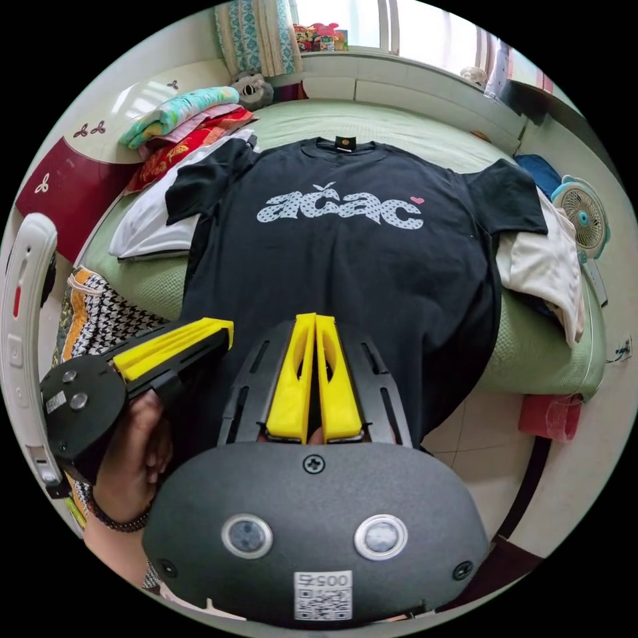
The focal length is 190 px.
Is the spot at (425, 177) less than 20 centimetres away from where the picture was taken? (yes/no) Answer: no
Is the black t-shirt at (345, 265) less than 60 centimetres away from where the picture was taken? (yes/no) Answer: yes
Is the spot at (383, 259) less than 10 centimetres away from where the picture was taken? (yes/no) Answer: no
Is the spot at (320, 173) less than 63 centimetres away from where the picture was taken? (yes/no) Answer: yes
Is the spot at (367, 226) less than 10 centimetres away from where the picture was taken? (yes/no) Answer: no
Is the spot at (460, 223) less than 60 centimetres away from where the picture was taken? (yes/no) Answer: yes
